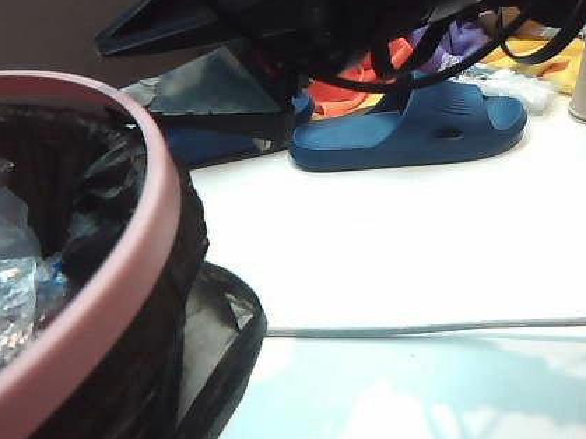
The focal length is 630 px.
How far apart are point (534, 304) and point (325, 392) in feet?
0.63

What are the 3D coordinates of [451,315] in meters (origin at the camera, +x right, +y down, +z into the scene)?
(0.132, 0.080, 0.518)

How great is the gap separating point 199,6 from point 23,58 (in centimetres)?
54.2

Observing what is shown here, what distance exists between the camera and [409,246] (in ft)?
1.99

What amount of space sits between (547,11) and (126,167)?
7.92 inches

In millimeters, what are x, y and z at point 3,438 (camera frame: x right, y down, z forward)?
(-61, 46, 137)

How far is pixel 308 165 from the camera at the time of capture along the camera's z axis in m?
0.75

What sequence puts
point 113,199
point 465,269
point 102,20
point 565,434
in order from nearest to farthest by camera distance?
point 113,199 < point 565,434 < point 465,269 < point 102,20

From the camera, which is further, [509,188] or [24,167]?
[509,188]

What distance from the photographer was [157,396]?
191 mm

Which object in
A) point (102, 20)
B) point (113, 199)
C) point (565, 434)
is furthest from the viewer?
point (102, 20)

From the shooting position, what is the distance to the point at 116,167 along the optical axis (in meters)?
0.24

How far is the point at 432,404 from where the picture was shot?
447mm

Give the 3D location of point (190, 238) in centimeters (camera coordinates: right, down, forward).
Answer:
(-3.3, 0.6, 20.9)

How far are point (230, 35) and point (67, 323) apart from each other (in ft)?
0.49

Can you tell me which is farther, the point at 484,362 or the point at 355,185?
the point at 355,185

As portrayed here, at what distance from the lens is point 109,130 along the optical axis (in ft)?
0.87

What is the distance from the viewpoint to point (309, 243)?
24.85 inches

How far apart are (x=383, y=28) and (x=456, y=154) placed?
44.2 centimetres

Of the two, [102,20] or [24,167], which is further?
[102,20]

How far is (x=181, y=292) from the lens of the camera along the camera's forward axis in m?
0.19

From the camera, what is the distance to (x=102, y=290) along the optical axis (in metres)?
0.16

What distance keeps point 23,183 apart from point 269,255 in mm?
348
